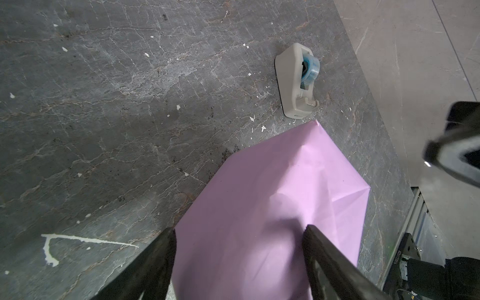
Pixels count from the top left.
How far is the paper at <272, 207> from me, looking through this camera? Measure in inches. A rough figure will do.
3

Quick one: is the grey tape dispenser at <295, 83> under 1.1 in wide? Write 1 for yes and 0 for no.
0

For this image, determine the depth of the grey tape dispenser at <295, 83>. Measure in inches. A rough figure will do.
11

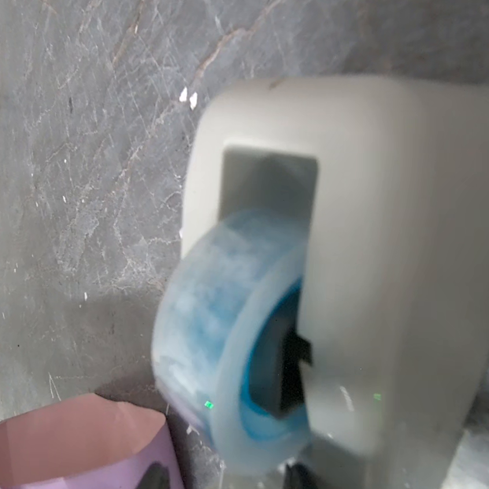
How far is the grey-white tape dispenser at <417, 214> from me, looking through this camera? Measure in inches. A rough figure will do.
2

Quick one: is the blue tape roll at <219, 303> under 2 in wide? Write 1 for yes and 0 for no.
1

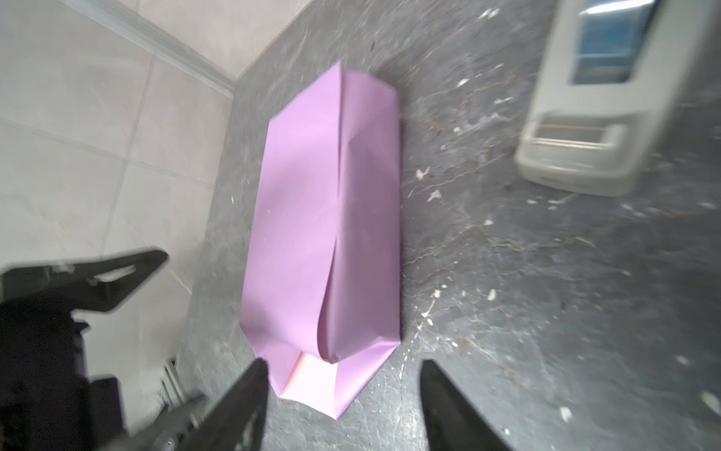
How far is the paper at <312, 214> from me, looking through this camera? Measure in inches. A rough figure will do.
7

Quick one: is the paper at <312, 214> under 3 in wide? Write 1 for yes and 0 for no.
0

